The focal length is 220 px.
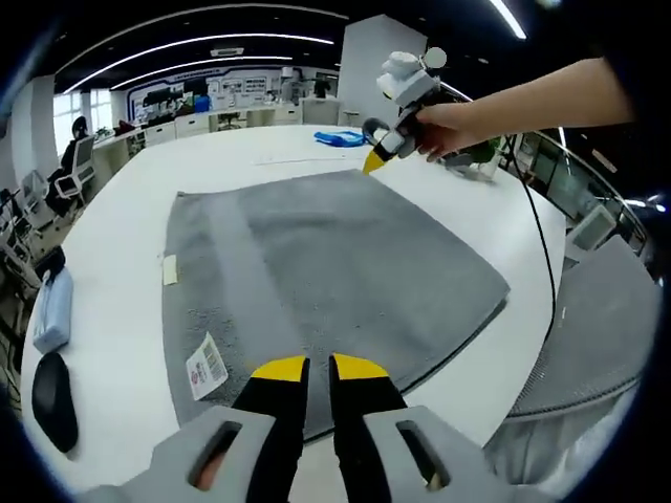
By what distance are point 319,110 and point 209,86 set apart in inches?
184.50

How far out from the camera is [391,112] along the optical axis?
2.777 meters

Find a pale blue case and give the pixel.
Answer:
[52, 309]

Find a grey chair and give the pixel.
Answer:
[598,325]

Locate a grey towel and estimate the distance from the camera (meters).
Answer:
(336, 272), 0.215 meters

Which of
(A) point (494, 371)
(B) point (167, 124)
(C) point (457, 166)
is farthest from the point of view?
(B) point (167, 124)

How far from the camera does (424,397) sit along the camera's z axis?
127mm

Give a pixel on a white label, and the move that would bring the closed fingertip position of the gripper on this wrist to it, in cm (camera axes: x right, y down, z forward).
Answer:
[207, 365], offset (-7.9, 2.3, -0.5)

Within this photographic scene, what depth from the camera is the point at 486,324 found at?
18.1cm

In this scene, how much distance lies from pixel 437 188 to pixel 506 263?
27.1 centimetres

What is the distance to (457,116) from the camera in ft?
0.676

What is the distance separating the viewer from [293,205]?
1.009 feet

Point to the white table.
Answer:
(115, 262)

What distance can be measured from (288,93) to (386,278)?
371.0 cm

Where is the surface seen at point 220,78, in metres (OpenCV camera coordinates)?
(-2.850, -4.689, 3.950)

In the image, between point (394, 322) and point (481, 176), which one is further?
point (481, 176)

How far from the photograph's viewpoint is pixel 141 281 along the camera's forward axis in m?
0.170

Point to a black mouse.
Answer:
(52, 403)

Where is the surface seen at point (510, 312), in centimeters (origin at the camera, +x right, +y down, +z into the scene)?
(21.9, 7.0, 19.3)

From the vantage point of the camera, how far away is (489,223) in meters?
0.373

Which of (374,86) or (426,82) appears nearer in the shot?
(426,82)

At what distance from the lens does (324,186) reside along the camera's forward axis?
0.374 metres

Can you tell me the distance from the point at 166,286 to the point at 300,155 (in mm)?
462
